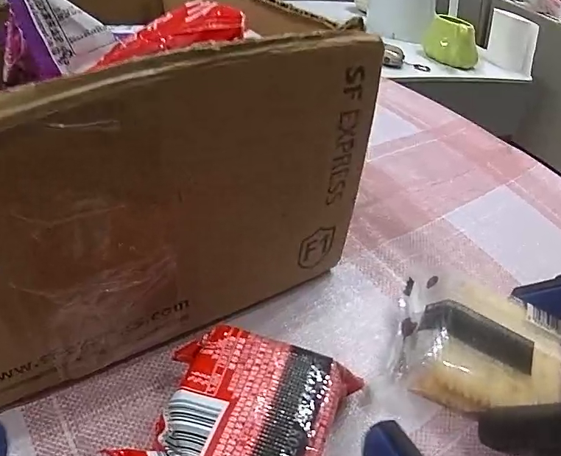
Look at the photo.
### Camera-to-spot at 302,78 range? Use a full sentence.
The scene depth at the spot at 302,78 is 15.6 cm.

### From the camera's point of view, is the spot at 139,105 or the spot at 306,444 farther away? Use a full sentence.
Between the spot at 306,444 and the spot at 139,105, the one lying at greater depth is the spot at 306,444.

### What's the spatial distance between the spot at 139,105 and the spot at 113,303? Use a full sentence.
The actual distance between the spot at 139,105 and the spot at 113,303 is close to 8.0 cm.

